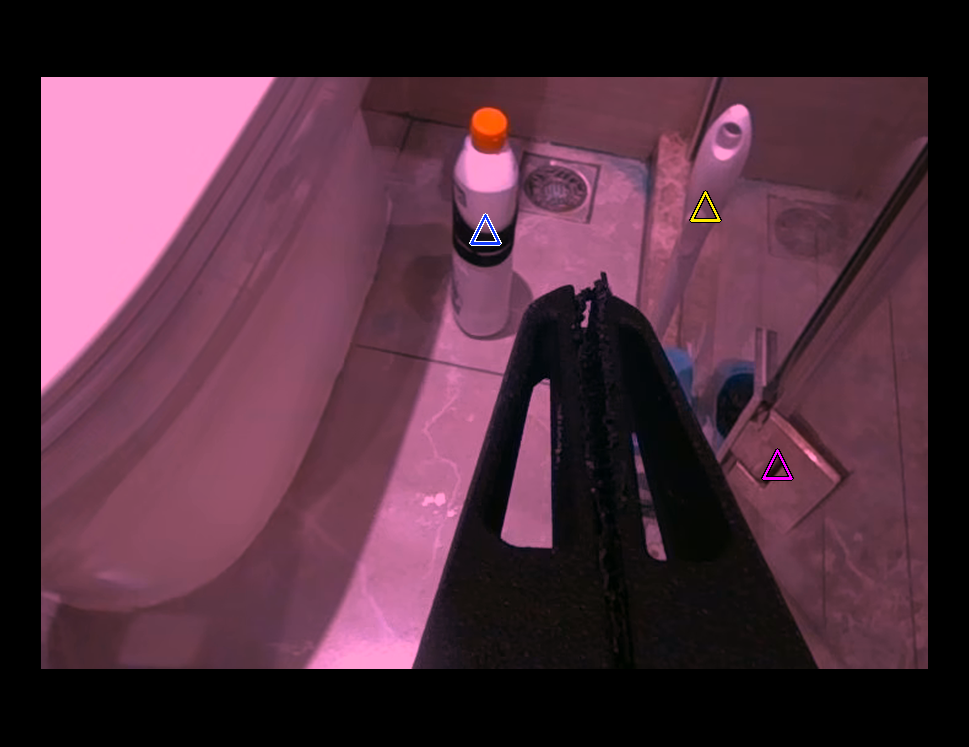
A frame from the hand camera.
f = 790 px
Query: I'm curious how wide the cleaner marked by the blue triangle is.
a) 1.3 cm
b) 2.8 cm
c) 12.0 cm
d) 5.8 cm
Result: d
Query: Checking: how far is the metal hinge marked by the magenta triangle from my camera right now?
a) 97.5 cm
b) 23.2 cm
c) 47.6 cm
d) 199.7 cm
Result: c
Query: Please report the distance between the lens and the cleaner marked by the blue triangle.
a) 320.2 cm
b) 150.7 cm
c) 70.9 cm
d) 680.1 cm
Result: c
